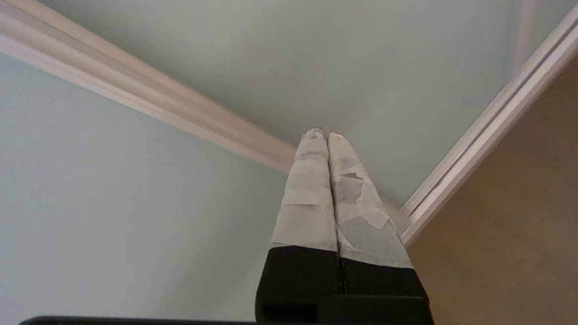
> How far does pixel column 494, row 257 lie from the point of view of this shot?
roughly 30.1 inches
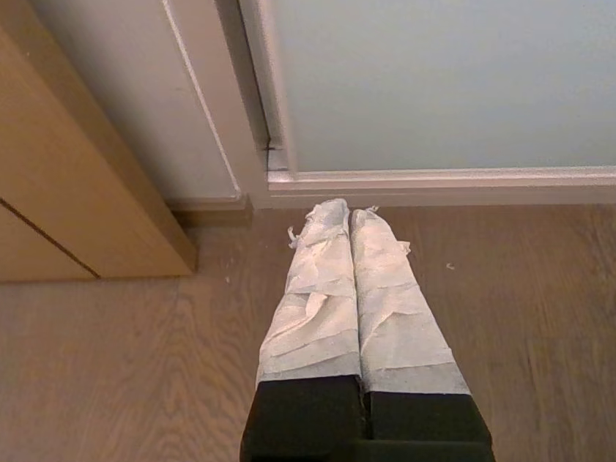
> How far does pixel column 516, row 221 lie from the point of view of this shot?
roughly 31.6 inches
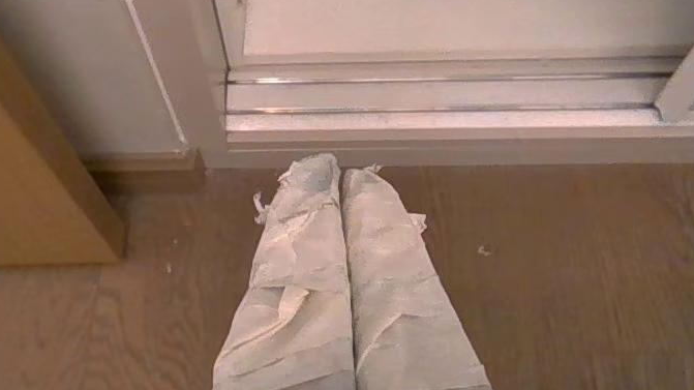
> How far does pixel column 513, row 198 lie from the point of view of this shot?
roughly 32.4 inches
